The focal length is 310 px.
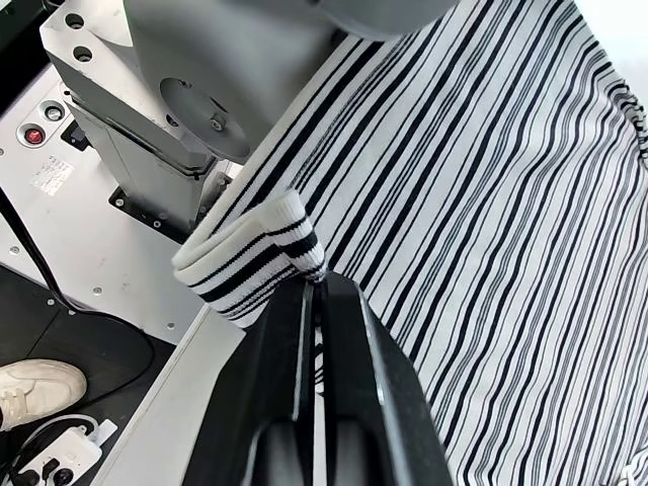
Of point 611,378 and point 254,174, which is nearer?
point 254,174

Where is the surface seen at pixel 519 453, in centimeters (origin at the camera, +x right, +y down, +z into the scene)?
(12.4, 11.9, 19.2)

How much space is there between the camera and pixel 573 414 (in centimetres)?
20.6

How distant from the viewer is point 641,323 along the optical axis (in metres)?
0.231

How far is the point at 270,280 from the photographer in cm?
9.7

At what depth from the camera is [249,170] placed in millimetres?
119

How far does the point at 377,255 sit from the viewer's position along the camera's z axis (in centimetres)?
14.8

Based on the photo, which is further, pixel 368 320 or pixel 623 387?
pixel 623 387

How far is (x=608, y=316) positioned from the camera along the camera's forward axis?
218 mm

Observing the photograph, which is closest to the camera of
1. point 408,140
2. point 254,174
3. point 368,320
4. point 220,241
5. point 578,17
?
point 368,320

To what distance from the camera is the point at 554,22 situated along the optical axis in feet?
0.654

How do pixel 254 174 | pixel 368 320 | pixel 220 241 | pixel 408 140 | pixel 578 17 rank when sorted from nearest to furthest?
pixel 368 320
pixel 220 241
pixel 254 174
pixel 408 140
pixel 578 17

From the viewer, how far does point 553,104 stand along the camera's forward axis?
20.2 centimetres

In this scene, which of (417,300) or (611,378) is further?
(611,378)

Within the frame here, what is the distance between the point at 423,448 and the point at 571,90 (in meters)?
0.268

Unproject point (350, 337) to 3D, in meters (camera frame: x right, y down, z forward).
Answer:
(0.006, 0.016, 0.066)

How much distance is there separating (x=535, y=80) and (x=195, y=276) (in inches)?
9.21

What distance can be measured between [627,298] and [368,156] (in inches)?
9.20

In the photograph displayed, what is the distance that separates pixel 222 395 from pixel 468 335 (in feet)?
0.506

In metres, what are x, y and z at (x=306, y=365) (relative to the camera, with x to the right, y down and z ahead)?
(-0.003, 0.021, 0.062)

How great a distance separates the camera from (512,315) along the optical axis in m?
0.188

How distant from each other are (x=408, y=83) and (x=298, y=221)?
0.383 ft

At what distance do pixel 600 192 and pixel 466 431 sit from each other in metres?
0.191
